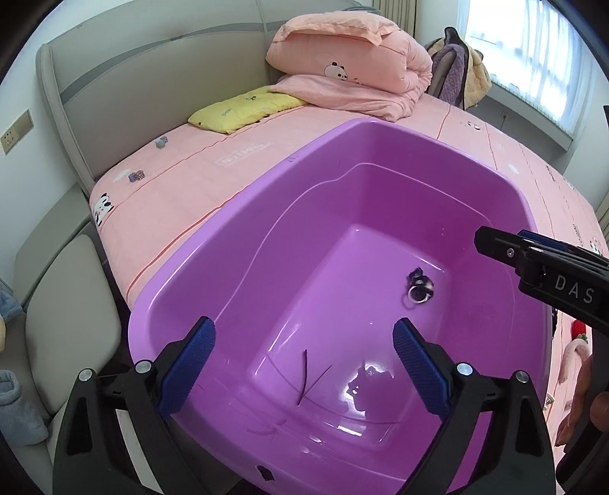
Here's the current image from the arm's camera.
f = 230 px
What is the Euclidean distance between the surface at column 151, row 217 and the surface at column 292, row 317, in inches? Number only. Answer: 14.3
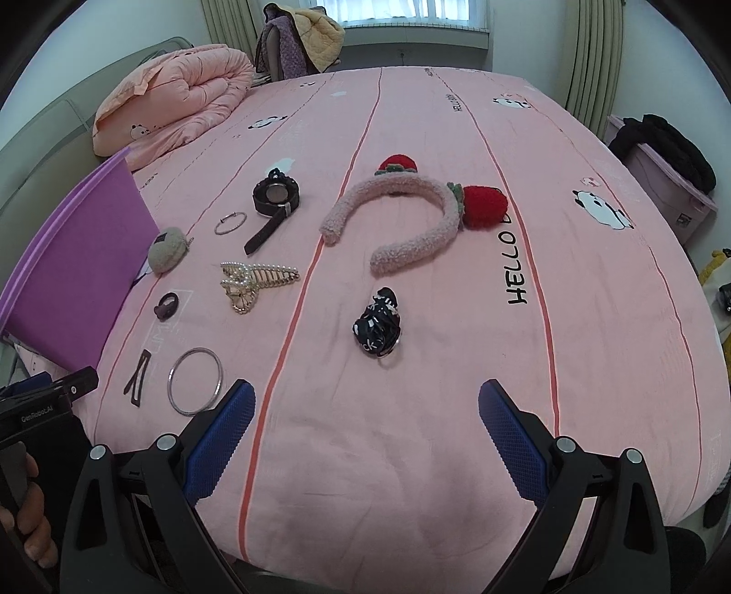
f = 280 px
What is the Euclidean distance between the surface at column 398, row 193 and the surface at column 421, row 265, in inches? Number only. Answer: 5.4
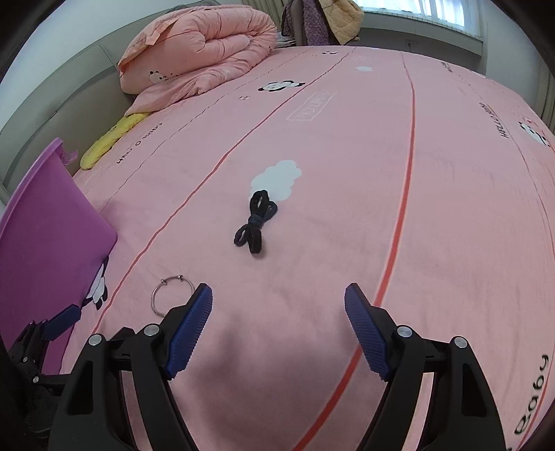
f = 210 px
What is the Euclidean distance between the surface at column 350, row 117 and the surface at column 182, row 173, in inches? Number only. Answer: 11.2
